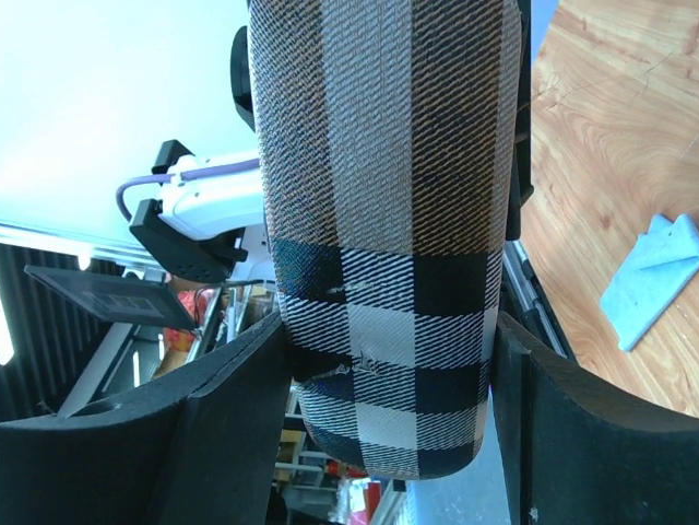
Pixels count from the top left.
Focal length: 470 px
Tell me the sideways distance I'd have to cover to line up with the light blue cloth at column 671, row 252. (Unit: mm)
202 mm to the right

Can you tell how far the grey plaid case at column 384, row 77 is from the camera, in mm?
94 mm

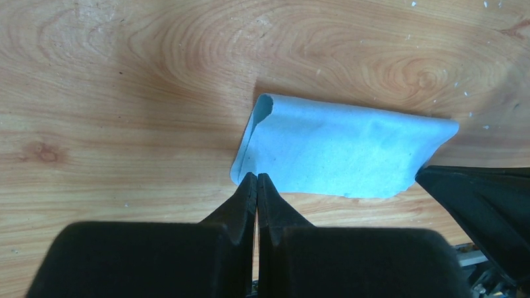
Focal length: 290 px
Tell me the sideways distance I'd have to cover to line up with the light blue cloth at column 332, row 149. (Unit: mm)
43 mm to the right

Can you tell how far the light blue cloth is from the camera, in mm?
166 mm

